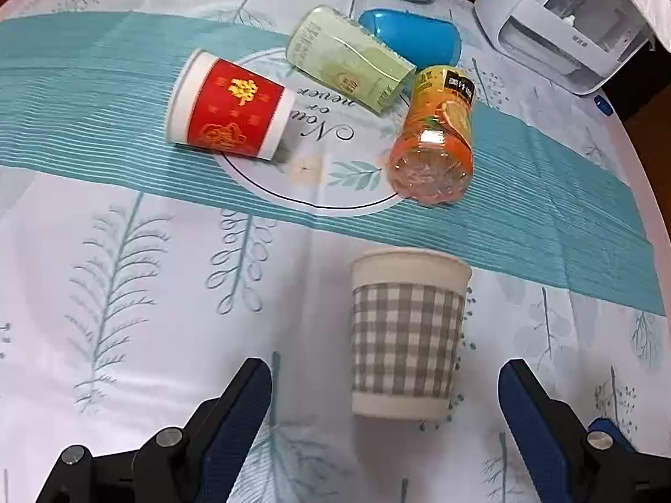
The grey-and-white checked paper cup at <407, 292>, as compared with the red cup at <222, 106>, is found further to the right in the image.
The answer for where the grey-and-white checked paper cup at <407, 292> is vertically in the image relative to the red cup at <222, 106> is down.
